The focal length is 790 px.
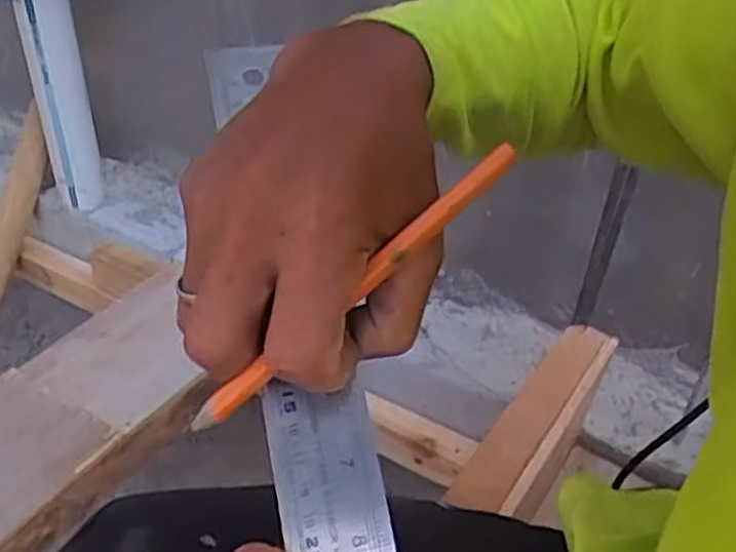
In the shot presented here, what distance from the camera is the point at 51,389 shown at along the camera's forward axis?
1005 millimetres

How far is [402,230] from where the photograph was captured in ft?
0.858

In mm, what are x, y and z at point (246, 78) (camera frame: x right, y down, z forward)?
(-49, -81, 322)

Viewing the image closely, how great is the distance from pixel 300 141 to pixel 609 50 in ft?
0.623

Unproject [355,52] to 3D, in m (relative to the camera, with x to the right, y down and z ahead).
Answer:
(-0.005, -0.082, 0.289)

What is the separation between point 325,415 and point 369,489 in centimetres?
2.9

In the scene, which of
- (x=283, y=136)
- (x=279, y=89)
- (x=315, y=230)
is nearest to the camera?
(x=315, y=230)

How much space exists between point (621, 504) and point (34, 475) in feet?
2.255

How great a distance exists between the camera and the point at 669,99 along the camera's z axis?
1.099 ft

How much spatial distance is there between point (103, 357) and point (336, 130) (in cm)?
90.5

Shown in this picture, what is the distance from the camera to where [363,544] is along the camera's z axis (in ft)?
0.854

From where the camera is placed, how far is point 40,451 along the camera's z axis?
3.021ft

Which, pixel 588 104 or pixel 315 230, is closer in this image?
pixel 315 230

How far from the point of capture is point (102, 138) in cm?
144.6

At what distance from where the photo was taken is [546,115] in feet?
1.257

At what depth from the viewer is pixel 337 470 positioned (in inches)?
10.47

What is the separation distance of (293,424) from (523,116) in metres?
0.192

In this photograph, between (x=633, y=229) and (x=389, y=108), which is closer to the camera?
(x=389, y=108)

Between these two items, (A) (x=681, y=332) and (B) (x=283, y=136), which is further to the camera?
(A) (x=681, y=332)

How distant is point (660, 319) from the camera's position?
1.024 m

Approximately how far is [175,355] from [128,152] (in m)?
0.589

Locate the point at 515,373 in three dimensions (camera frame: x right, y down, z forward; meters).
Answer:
(0.207, 0.138, 1.108)

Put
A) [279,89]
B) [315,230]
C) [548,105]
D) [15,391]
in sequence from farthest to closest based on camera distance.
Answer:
[15,391], [548,105], [279,89], [315,230]
